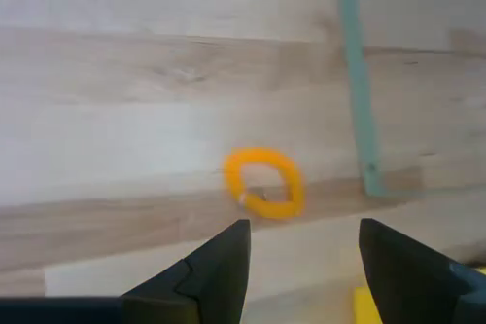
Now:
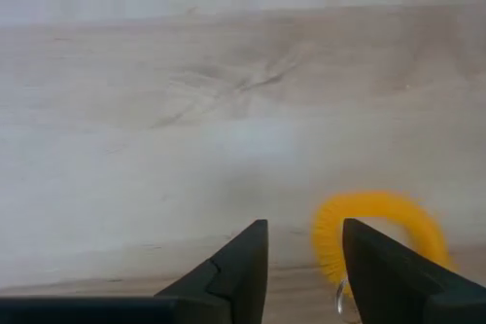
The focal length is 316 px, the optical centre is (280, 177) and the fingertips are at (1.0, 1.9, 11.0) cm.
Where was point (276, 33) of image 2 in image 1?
[203, 51]
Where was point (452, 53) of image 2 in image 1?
[304, 71]
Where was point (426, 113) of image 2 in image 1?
[289, 105]
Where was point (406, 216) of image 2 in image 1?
[280, 164]
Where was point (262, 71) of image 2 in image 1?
[193, 73]
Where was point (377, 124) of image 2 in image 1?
[262, 110]
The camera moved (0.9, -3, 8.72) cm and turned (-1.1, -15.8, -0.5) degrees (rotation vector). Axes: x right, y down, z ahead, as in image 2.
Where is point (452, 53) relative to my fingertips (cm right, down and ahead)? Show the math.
Match in image 1: (304, 71)
Lens distortion: small
Corrected for the turn = (304, 71) rotated by (1.1, 15.8, 0.5) degrees = (397, 58)
Shift in x = 397 - 452 = -55 px
Pixels from centre = 397 - 280 = 117 px
Depth = (focal length * move right - pixels from centre * move ahead) / shift = (316 * 0.9 - 117 * 8.72) / (-55) = (284.4 - 1020.24) / (-55) = -735.84 / (-55) = 13.4 cm
Right of the camera = (x - centre x) * depth / focal length = (452 - 280) * 13.4 / 316 = 7.3 cm
Down from the camera = (y - centre y) * depth / focal length = (53 - 177) * 13.4 / 316 = -5.3 cm
From the fingertips = (right, down, depth) - fingertips = (7.3, -5.3, 13.4) - (1.0, 1.9, 11.0) = (6.3, -7.2, 2.4) cm
Between the fingers? no
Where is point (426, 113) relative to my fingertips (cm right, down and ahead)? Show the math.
Match in image 1: (289, 105)
Lens distortion: small
Corrected for the turn = (289, 105) rotated by (1.1, 15.8, 0.5) degrees = (380, 95)
Shift in x = 380 - 426 = -46 px
Pixels from centre = 380 - 280 = 100 px
Depth = (focal length * move right - pixels from centre * move ahead) / shift = (316 * 0.9 - 100 * 8.72) / (-46) = (284.4 - 872) / (-46) = -587.6 / (-46) = 12.8 cm
Right of the camera = (x - centre x) * depth / focal length = (426 - 280) * 12.8 / 316 = 5.9 cm
Down from the camera = (y - centre y) * depth / focal length = (113 - 177) * 12.8 / 316 = -2.6 cm
From the fingertips = (right, down, depth) - fingertips = (5.9, -2.6, 12.8) - (1.0, 1.9, 11.0) = (4.9, -4.5, 1.8) cm
Between the fingers? no
